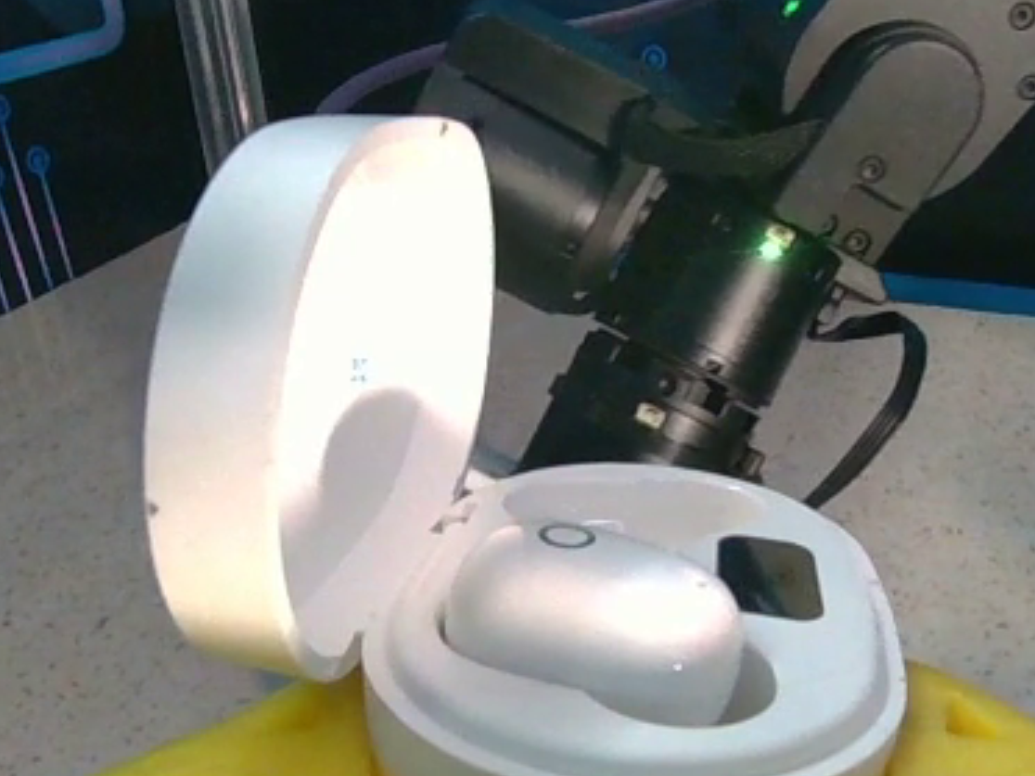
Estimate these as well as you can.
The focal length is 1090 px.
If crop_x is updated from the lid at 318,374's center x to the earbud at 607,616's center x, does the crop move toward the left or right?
right
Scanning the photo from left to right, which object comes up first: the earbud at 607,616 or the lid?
the lid
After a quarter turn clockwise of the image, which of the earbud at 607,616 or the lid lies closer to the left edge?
the earbud
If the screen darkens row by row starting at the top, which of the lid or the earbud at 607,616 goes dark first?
the lid
